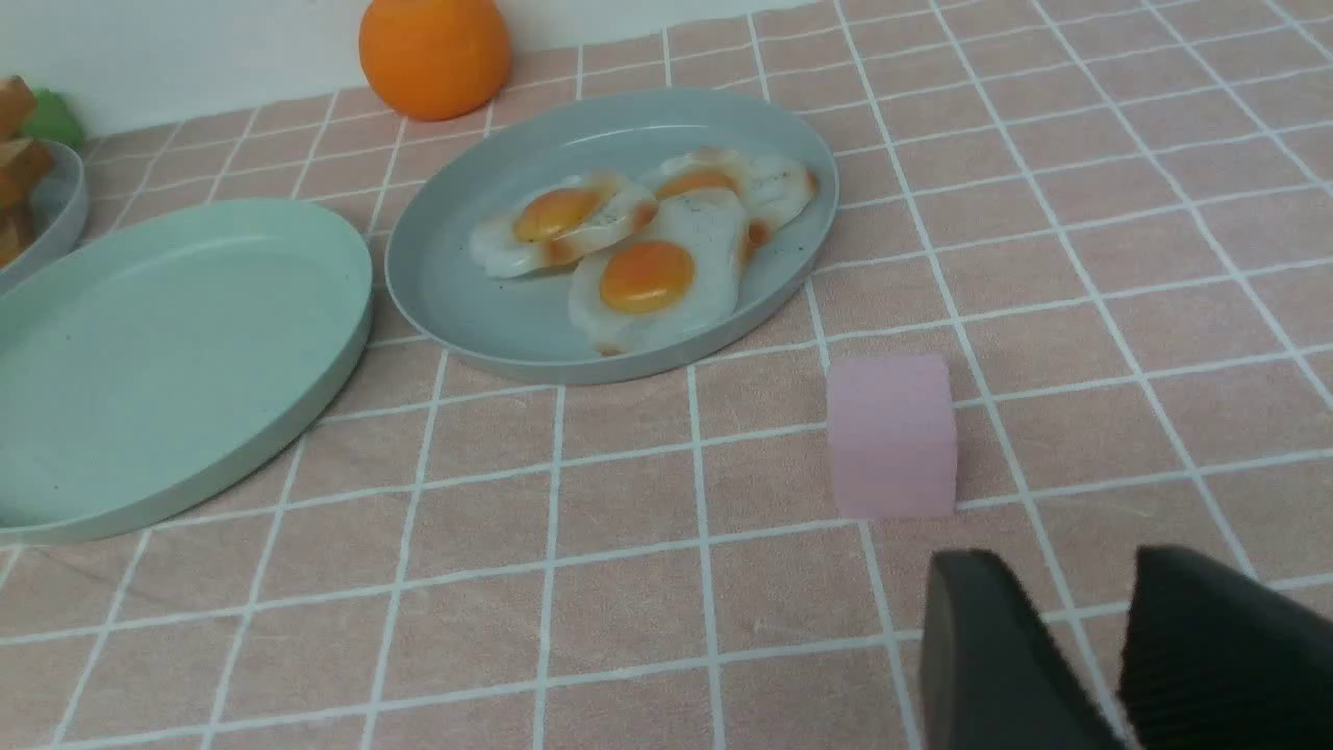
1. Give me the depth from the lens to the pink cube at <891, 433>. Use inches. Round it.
12 inches.
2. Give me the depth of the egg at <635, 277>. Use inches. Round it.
16 inches.
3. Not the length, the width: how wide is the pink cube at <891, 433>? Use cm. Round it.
4 centimetres.
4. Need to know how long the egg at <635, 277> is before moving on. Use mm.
92 millimetres.
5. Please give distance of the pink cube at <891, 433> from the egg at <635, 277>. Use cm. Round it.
15 centimetres.
